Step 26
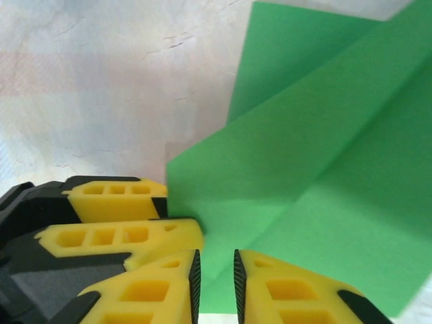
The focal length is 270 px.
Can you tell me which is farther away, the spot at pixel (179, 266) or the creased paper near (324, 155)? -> The creased paper near (324, 155)
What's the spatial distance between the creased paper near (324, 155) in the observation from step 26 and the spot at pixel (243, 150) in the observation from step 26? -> 3.2 cm
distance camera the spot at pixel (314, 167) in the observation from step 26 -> 10.7 cm
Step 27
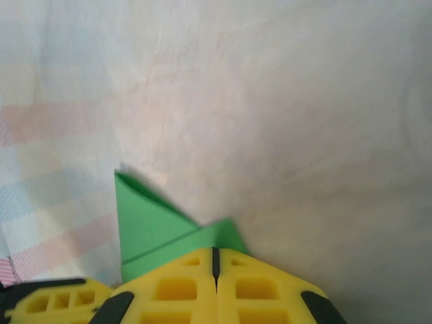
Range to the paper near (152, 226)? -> 12.0 cm
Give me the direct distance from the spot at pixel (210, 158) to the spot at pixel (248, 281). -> 3.8 cm
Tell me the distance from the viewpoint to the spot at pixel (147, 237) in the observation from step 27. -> 12.7 cm
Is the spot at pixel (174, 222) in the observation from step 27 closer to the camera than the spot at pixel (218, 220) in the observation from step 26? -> Yes
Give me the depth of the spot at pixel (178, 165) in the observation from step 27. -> 9.9 cm
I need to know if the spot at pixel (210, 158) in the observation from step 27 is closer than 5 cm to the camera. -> No
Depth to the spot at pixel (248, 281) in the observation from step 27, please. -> 7.0 cm
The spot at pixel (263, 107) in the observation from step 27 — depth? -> 6.9 cm
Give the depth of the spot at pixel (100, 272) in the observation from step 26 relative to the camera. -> 9.0 cm
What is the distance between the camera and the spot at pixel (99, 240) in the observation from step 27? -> 17.8 cm
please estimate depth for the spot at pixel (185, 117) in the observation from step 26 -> 14.7 cm
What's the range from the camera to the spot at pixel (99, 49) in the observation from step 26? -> 17.6 cm
